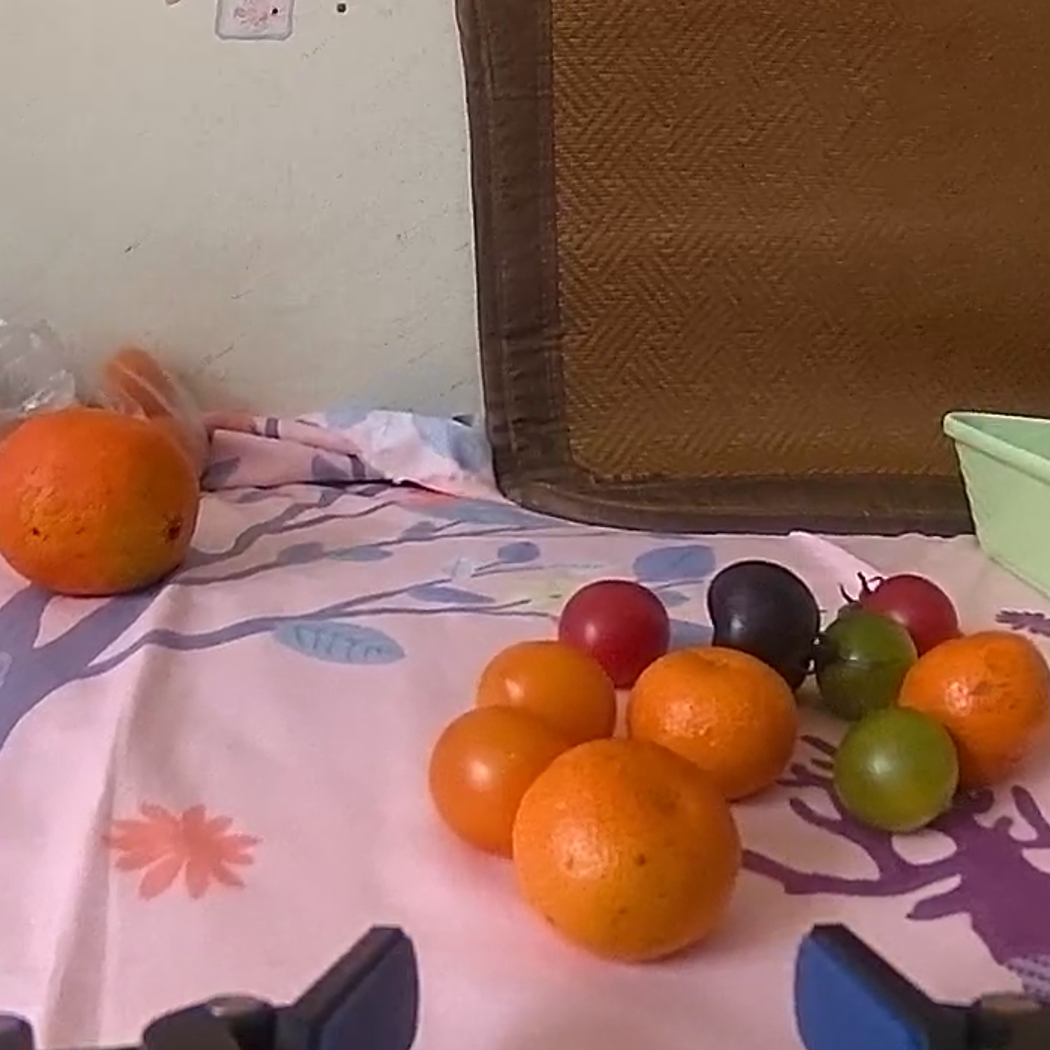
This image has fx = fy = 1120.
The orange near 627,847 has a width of 4 centimeters.
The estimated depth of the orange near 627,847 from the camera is 19 centimeters.
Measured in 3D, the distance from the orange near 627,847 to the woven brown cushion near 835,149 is 41 centimeters.
